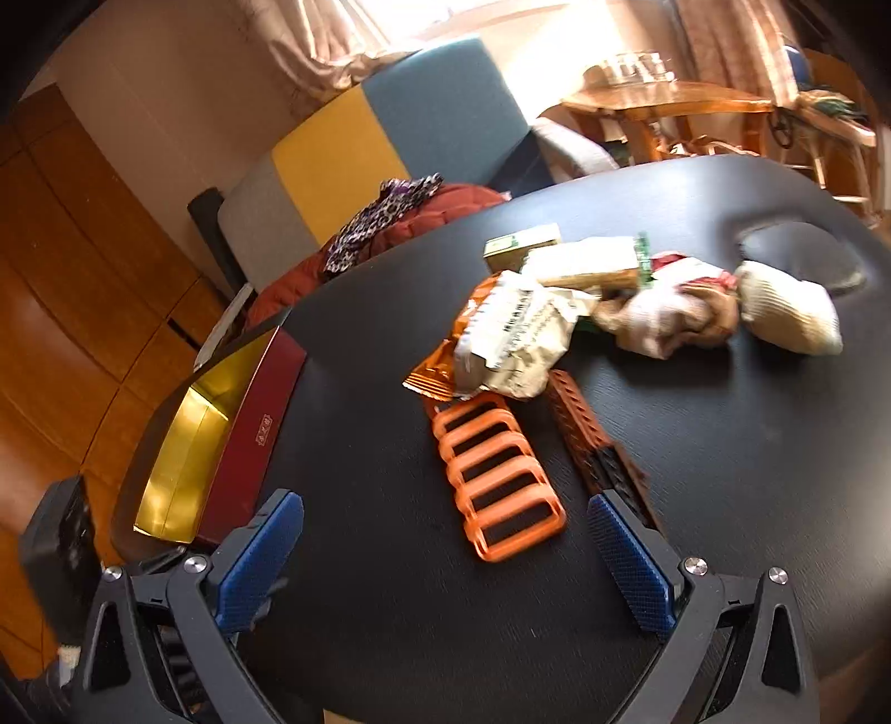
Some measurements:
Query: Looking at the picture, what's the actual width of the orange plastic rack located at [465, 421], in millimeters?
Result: 46 mm
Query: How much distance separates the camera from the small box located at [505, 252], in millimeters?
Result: 293 mm
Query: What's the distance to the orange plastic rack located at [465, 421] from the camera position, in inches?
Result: 8.1 in
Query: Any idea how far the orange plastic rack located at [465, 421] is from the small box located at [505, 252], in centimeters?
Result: 17.4 cm
